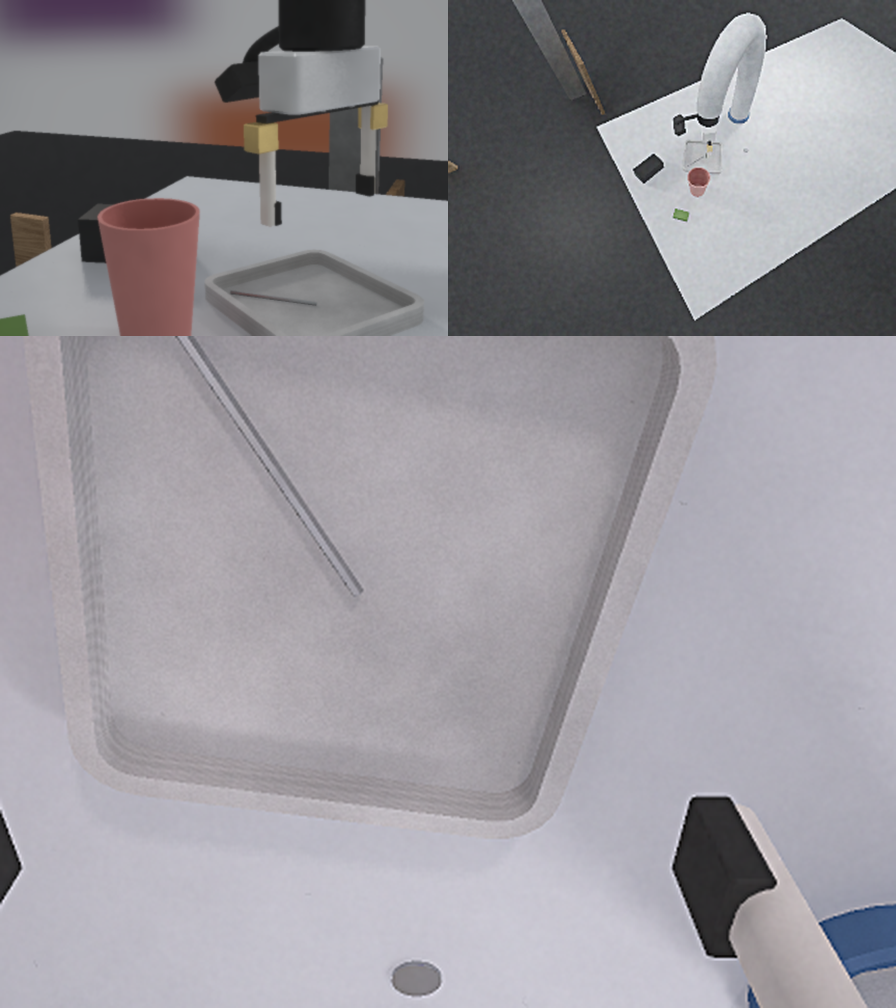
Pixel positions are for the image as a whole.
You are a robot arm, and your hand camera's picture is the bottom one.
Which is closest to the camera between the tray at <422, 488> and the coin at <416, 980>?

the tray

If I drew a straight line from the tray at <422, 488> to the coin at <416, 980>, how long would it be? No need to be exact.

approx. 19 cm

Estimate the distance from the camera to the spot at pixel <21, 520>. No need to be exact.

approx. 18 cm

